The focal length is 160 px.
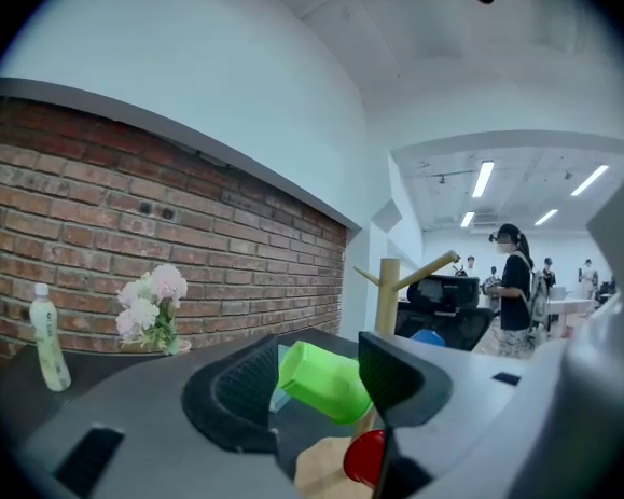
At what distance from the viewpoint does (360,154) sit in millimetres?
1167

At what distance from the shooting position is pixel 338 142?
925 mm

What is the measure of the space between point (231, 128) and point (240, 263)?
0.479 m

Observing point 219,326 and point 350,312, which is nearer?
point 219,326

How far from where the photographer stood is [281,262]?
758mm

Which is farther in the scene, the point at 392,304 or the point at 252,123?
the point at 252,123

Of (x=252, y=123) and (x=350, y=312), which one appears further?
(x=350, y=312)

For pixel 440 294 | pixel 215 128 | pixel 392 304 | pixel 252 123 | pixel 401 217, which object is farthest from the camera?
pixel 401 217

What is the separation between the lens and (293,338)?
2.261ft

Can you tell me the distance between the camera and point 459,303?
1.706ft

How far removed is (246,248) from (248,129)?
44.1 cm

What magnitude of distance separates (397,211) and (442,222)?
504.6cm

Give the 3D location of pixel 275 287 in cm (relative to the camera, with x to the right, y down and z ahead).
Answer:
(-16.8, 17.3, 72.4)

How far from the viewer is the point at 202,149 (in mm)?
431

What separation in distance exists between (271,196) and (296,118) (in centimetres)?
40.2

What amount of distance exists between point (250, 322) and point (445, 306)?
0.825 meters

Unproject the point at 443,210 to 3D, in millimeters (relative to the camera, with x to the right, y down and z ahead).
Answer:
(3772, -1133, 3839)

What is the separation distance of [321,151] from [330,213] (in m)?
0.350

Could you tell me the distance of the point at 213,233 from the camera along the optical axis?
529mm

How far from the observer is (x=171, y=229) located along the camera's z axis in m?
0.422

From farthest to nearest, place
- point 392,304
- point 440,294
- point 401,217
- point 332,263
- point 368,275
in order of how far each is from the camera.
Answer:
1. point 401,217
2. point 332,263
3. point 440,294
4. point 368,275
5. point 392,304

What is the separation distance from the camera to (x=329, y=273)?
1.047m

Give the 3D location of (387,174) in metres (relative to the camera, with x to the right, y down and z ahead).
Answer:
(0.550, -0.557, 1.065)
